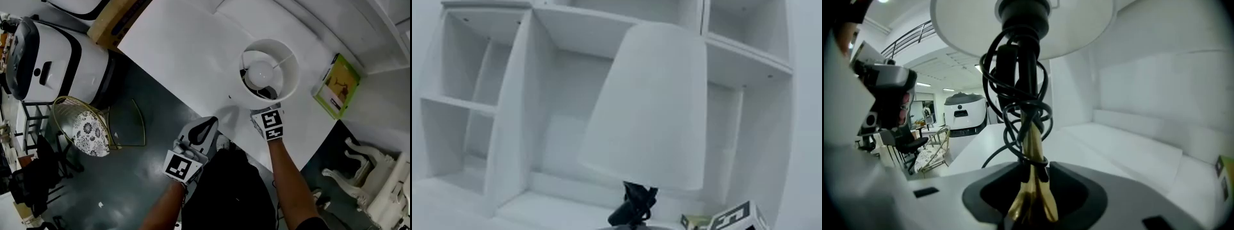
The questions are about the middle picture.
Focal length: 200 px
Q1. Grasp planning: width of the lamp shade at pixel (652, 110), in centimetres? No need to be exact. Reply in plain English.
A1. To grasp the lamp shade at pixel (652, 110), the gripper must open about 11 centimetres.

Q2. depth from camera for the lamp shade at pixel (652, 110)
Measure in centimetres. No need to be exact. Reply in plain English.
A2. From the lens, the lamp shade at pixel (652, 110) is about 18 centimetres away.

